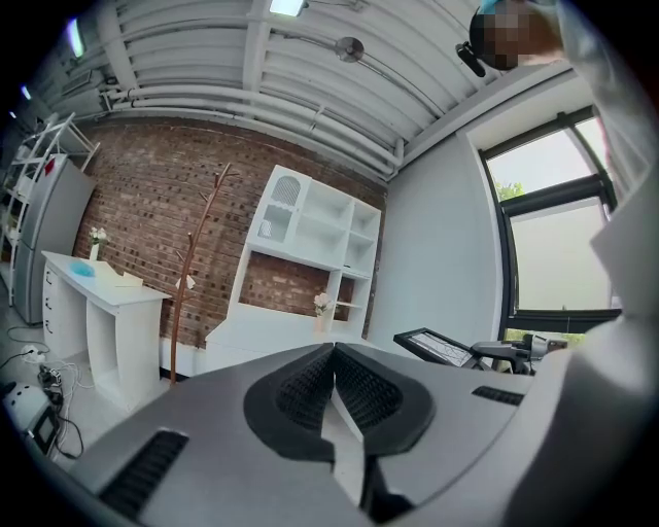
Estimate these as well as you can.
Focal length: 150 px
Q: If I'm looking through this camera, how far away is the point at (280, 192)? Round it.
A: Roughly 103 cm from the viewpoint.
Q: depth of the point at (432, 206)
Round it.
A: Roughly 120 cm.
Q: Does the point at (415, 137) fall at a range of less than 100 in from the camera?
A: yes
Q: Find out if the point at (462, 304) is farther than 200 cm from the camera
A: no
